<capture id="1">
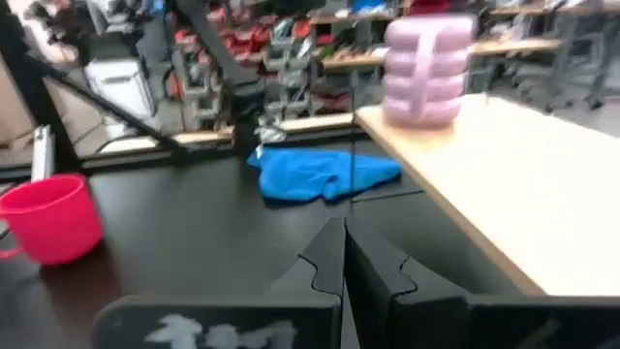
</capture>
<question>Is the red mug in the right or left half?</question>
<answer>Left.</answer>
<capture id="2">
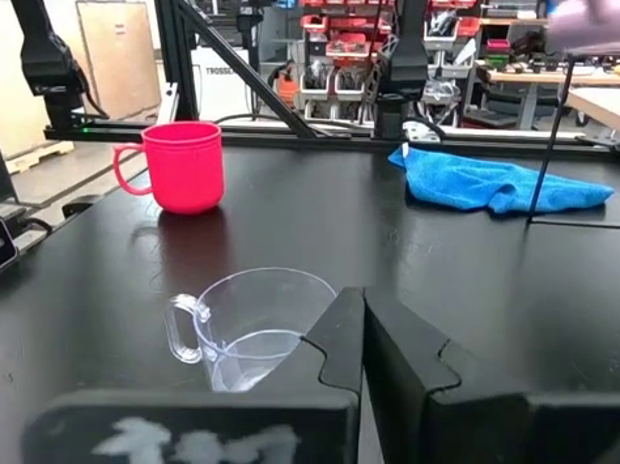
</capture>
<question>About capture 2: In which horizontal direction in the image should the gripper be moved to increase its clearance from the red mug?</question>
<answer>Right.</answer>
